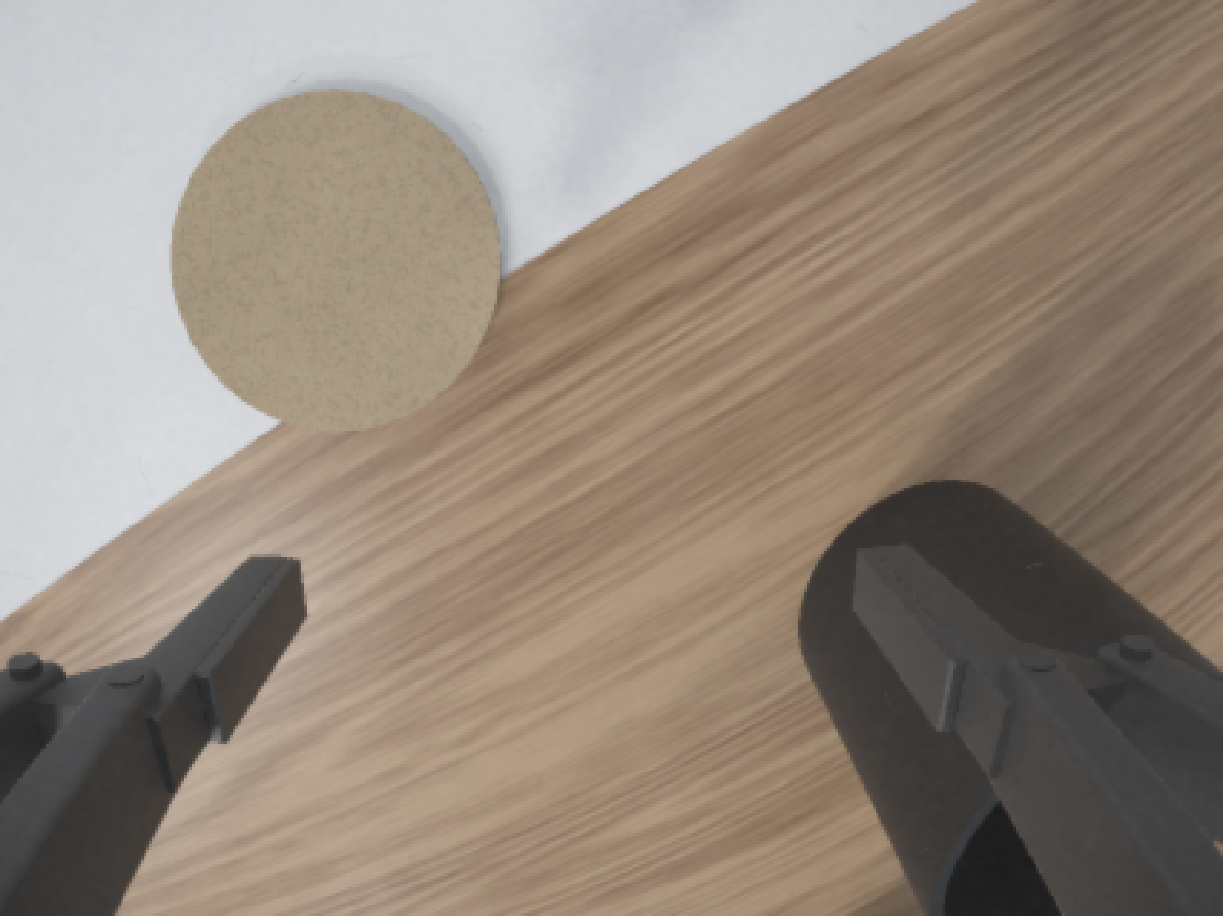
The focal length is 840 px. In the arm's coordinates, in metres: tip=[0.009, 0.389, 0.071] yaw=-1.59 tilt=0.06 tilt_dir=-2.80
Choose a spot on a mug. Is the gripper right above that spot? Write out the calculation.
Mug: pixel (937, 768)
Where the gripper would land: (569, 419)
Gap right in the picture ≈ 0.070 m
Gap up in the picture ≈ -0.048 m
Picture right, in the arm's axes = (cos(yaw), sin(yaw)) = (cos(-1.59), sin(-1.59)) = (-0.019, -1.000)
Picture up, in the arm's axes = (-sin(yaw), cos(yaw)) = (1.000, -0.019)
Move = gap right × picture right + gap up × picture up = 0.070 × (-0.019, -1.000) + (-0.048) × (1.000, -0.019) = (-0.049, -0.069) m
New position = tip + move = (0.009, 0.389) + (-0.049, -0.069) = (-0.040, 0.320) m
Distance to move = √((-0.049)² + (-0.069)²) = 0.085 m
Lined up (within 0.02 m)? 0.085 ≥ 0.02, so no
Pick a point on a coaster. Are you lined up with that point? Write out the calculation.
Coaster: pixel (334, 259)
Where the gripper would land: (569, 419)
Gap right in the picture ≈ -0.058 m
Gap up in the picture ≈ 0.044 m
Picture right, in the arm's axes = (cos(yaw), sin(yaw)) = (cos(-1.59), sin(-1.59)) = (-0.019, -1.000)
Picture up, in the arm's axes = (-sin(yaw), cos(yaw)) = (1.000, -0.019)
Move = gap right × picture right + gap up × picture up = -0.058 × (-0.019, -1.000) + 0.044 × (1.000, -0.019) = (0.045, 0.057) m
New position = tip + move = (0.009, 0.389) + (0.045, 0.057) = (0.054, 0.446) m
Distance to move = √(0.045² + 0.057²) = 0.073 m
Lined up (within 0.02 m)? 0.073 ≥ 0.02, so no
